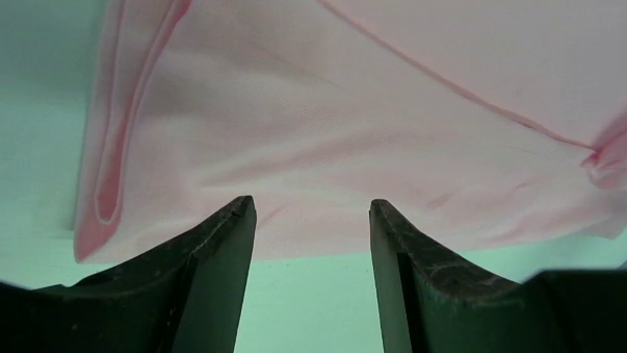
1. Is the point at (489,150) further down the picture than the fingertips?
No.
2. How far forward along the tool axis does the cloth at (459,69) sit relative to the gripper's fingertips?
4.0 in along the approach axis.
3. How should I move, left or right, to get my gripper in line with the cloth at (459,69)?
Right, I think.
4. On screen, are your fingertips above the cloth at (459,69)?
No.
